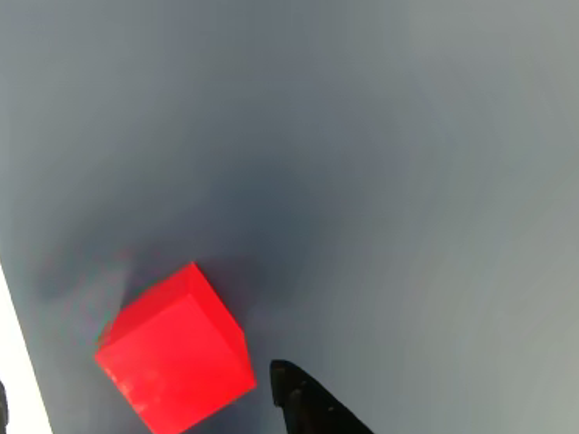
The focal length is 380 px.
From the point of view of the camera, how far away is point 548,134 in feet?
0.554

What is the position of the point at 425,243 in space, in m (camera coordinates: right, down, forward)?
(0.051, 0.011, 0.166)

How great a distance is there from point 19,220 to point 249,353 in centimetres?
10.8

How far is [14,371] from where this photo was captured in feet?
0.459

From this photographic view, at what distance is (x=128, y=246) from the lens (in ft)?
0.462

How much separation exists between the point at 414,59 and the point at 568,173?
7.5 cm

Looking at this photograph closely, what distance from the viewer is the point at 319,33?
0.143 m

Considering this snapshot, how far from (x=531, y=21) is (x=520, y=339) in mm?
124

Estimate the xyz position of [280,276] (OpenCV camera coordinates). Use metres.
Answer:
(-0.004, 0.024, 0.156)

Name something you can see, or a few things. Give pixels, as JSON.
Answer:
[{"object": "red cube", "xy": [176, 350]}]

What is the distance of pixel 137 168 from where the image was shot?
13.7cm

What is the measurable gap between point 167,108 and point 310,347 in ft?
0.369

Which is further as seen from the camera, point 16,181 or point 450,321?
point 450,321

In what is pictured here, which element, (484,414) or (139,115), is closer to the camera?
(139,115)

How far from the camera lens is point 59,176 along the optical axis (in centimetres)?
13.0

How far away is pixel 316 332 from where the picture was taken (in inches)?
6.46

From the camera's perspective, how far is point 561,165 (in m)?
0.173
